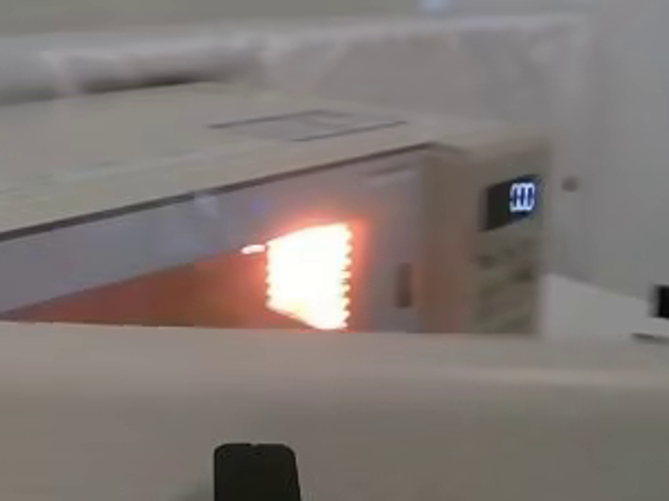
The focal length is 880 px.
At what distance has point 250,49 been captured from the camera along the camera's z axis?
0.696 m

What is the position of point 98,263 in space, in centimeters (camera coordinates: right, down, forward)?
(-8.0, 0.5, 29.0)

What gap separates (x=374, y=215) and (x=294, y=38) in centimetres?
36.4

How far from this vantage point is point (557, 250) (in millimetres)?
1117

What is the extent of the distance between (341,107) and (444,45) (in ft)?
1.254

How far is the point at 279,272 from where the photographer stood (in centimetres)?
37.0

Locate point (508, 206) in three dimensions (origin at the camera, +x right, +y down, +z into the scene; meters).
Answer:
(0.088, -0.024, 0.469)

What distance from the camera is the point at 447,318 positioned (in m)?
0.456

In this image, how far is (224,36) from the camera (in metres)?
0.682

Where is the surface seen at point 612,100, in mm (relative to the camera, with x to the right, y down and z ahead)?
(323, -179, 1073)

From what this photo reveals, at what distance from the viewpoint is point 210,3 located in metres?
0.837

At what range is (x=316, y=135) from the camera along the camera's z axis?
450 mm

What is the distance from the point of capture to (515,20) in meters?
0.979

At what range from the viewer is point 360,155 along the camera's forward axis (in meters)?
0.405

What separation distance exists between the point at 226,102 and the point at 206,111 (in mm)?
49
